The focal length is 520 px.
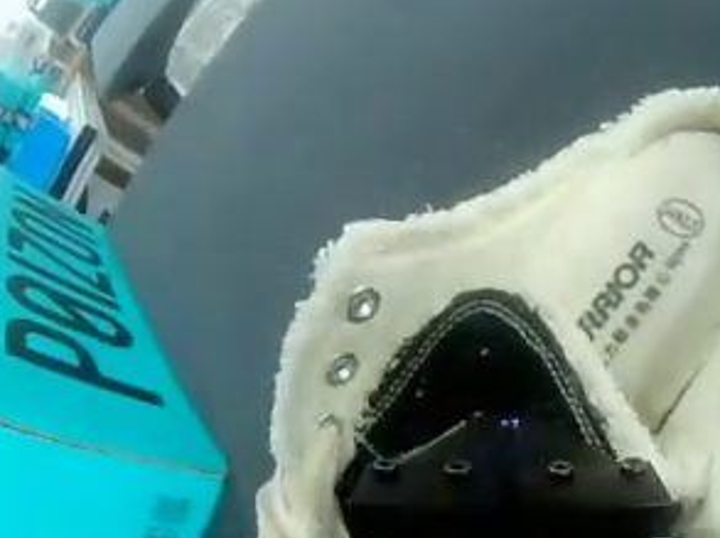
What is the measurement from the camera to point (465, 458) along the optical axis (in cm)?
9.0

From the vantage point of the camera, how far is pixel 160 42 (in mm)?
993

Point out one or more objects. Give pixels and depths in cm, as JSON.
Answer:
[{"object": "tongue", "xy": [487, 362], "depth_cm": 12.3}]

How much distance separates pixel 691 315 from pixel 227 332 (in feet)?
0.860

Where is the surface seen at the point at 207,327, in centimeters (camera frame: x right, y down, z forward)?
(-10.2, 3.9, 33.3)

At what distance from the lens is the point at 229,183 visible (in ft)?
1.262

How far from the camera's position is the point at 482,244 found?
0.134 m

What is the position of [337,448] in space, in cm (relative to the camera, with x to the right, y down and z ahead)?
(-0.7, 4.5, 12.7)

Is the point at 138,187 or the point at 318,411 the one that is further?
the point at 138,187

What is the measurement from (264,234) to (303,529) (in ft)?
0.751

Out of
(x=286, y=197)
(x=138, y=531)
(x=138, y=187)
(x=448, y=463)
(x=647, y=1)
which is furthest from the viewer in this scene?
(x=138, y=187)

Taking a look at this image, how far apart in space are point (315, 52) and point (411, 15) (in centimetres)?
9.2

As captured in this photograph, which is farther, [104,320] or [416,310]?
[104,320]

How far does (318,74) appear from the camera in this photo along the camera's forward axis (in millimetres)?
370

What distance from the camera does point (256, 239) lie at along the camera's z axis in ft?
1.085

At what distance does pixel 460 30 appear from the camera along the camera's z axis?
0.287 m

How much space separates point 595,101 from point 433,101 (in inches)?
3.75

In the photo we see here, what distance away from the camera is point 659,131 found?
137 mm
